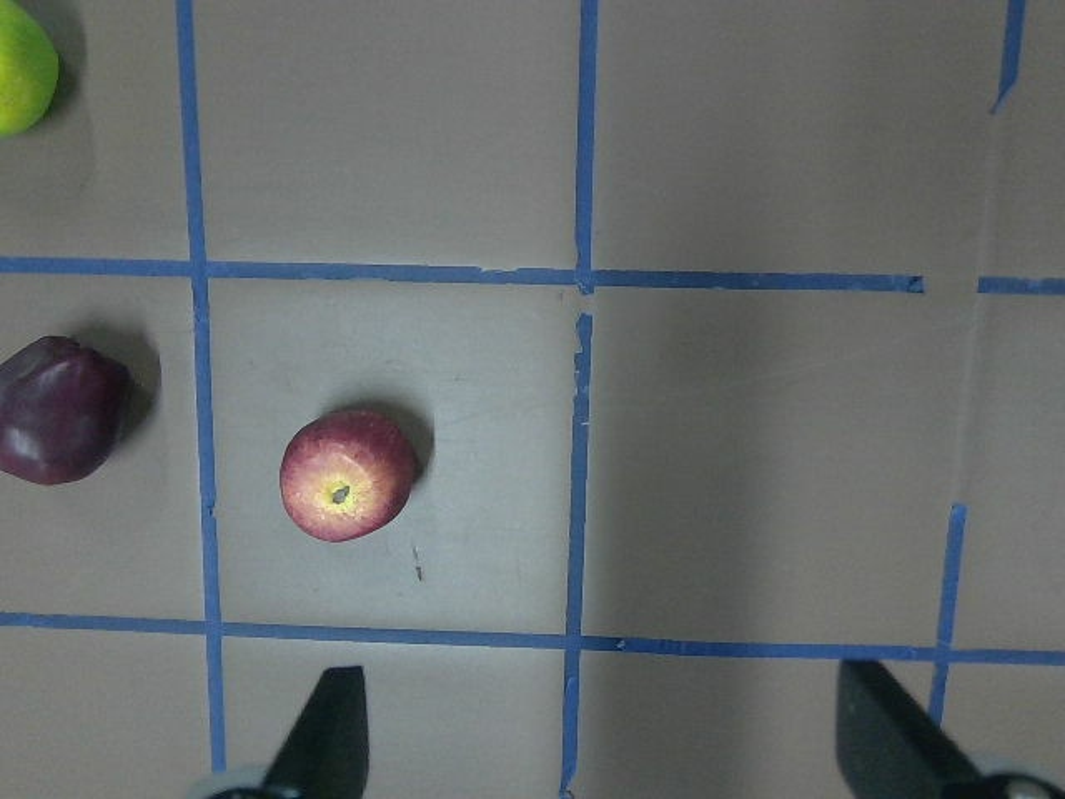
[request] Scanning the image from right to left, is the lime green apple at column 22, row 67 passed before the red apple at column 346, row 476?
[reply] No
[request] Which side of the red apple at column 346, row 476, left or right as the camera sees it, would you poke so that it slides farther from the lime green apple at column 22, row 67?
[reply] Left
